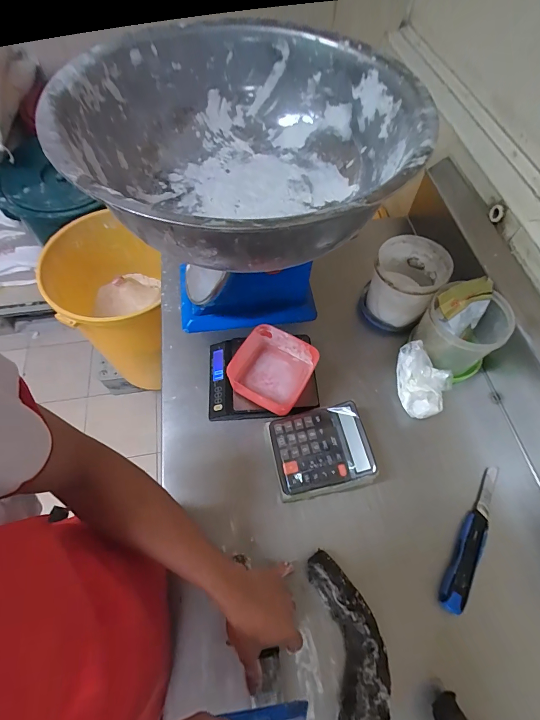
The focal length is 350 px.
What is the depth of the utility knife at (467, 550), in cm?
55.2
